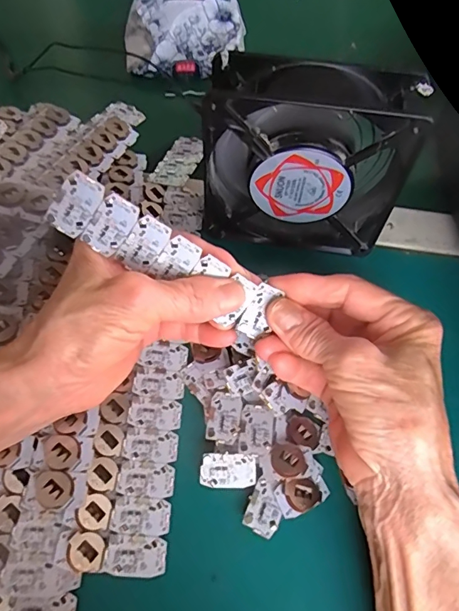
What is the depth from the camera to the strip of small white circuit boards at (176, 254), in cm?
23.0
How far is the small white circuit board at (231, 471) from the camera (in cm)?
25.2
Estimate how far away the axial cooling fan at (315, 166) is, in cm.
29.4
